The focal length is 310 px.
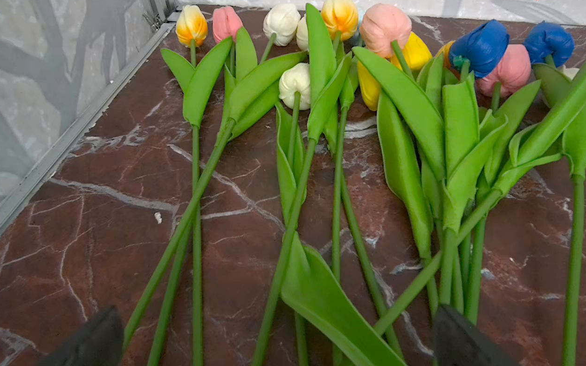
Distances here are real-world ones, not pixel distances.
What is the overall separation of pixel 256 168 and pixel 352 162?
7.1cm

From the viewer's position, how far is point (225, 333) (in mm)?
170

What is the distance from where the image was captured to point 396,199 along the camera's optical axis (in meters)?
0.215

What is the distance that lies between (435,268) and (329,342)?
0.210 ft

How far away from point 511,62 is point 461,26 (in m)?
0.124

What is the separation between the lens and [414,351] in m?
0.166

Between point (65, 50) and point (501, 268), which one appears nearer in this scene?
point (501, 268)

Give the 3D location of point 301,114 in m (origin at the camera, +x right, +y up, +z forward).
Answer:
(0.007, 0.055, 0.263)

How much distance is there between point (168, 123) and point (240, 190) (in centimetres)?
9.6

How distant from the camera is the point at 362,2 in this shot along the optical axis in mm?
395

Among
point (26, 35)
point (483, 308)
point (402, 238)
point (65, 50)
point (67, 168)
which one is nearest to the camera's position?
point (483, 308)

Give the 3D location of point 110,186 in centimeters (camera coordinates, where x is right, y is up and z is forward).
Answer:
(-13.4, -0.2, 22.3)

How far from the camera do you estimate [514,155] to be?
0.200 m

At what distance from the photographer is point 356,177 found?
0.742ft

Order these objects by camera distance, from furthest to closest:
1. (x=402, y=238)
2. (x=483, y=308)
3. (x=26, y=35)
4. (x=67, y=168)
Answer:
(x=26, y=35) > (x=67, y=168) > (x=402, y=238) > (x=483, y=308)

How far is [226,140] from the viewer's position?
22.3cm

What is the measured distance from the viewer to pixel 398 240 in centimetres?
19.9

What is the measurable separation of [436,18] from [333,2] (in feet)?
0.518

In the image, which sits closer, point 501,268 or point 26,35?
point 501,268

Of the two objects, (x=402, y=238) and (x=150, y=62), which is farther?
(x=150, y=62)

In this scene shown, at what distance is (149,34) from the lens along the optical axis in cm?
42.6

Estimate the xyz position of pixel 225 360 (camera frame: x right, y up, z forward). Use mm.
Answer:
(-34, -81, 163)

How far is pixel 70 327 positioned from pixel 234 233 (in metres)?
0.098
